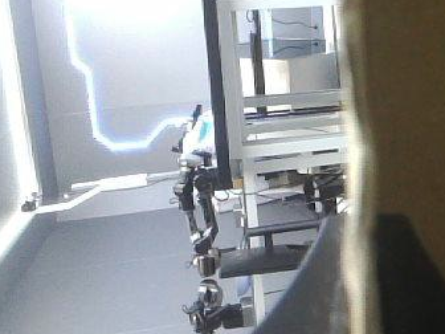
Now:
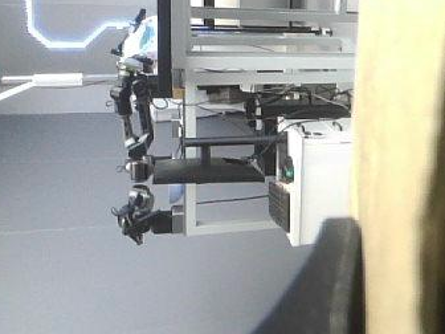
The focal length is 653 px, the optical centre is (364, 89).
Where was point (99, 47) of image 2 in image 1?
[161, 145]
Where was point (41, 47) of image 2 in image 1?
[107, 151]
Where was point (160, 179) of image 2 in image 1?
[227, 272]
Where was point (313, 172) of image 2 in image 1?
hidden
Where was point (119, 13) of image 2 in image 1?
[177, 111]
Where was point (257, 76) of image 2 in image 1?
[313, 158]
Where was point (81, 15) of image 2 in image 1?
[141, 116]
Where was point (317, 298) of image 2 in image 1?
on the gripper
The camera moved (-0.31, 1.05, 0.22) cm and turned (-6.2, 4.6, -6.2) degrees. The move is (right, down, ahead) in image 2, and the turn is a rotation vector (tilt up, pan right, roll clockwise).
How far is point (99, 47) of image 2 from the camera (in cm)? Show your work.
In image 1: (161, 145)
Lens distortion: small
With the camera's turn undone = (161, 145) rotated by (6.2, -4.6, 6.2) degrees = (101, 49)
Shift in x = 101 − 99 = 2 px, too small to triangulate
Estimated depth ≈ 369.8 cm
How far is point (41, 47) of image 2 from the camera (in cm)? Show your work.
In image 1: (107, 151)
Lens distortion: small
With the camera's turn undone = (107, 151) rotated by (6.2, -4.6, 6.2) degrees = (43, 49)
Shift in x = 43 − 41 = 2 px, too small to triangulate
Estimated depth ≈ 362.9 cm
